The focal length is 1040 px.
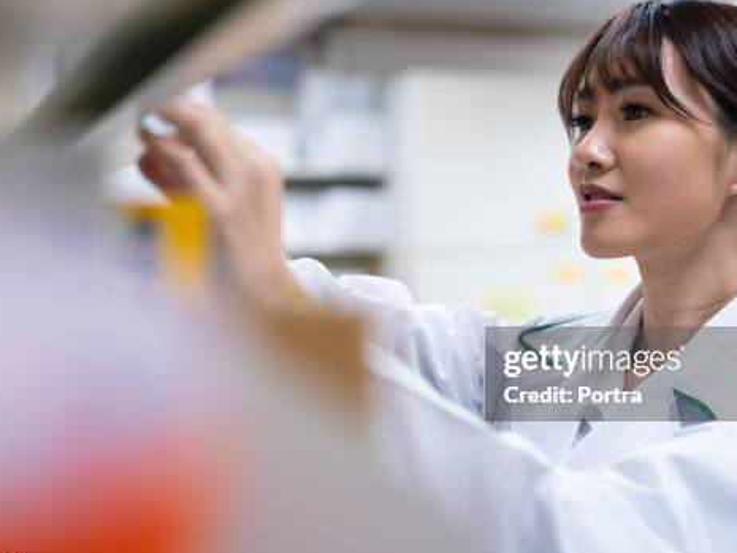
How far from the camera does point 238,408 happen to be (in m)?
0.31

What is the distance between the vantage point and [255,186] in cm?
43

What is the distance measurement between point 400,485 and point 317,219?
320cm

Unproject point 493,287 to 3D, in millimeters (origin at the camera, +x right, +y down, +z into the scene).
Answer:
(439, 39, 3636)

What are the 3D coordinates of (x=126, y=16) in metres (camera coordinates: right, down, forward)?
(-0.07, -0.07, 0.28)

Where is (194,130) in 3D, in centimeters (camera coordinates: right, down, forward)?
(-7, -5, 39)

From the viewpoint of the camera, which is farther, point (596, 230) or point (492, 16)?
point (492, 16)

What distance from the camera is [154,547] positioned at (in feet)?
1.00

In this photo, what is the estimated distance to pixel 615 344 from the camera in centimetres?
82

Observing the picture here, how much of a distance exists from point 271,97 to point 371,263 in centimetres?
68

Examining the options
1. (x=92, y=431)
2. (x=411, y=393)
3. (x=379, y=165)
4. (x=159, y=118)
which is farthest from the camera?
(x=379, y=165)

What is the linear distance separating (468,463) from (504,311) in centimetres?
270

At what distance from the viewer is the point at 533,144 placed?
3567 mm

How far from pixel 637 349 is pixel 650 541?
27cm

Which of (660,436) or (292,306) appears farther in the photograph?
(660,436)

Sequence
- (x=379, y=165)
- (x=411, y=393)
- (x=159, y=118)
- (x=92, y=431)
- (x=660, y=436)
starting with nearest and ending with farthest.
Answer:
(x=92, y=431) < (x=159, y=118) < (x=411, y=393) < (x=660, y=436) < (x=379, y=165)

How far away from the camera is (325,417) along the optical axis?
32 cm

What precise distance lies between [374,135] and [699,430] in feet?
9.81

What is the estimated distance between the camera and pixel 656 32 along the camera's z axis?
0.78 m

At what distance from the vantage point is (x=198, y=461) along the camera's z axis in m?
0.31

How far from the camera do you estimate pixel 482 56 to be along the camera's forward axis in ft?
13.6

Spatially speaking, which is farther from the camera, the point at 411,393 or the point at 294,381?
the point at 411,393

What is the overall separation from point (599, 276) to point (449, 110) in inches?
30.3
